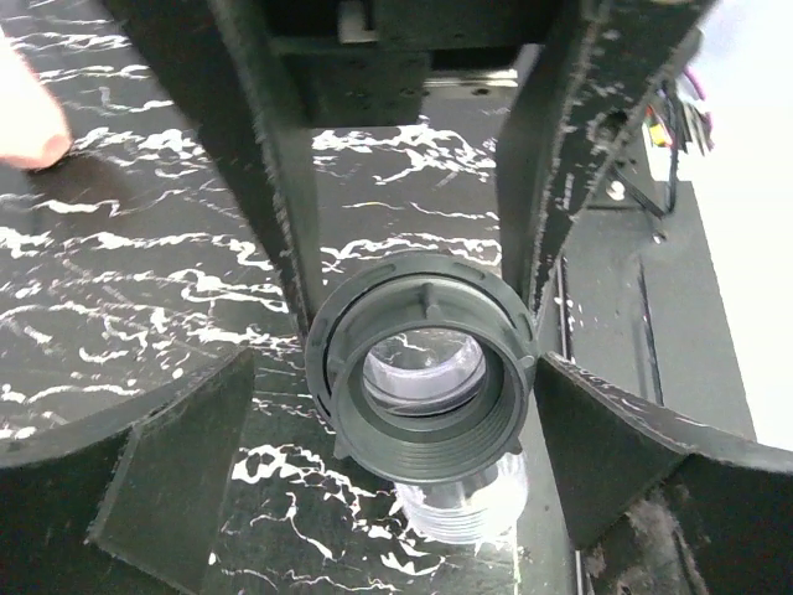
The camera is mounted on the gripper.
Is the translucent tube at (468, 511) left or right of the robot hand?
right
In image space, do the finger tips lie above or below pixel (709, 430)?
above
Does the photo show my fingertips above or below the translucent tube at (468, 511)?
above
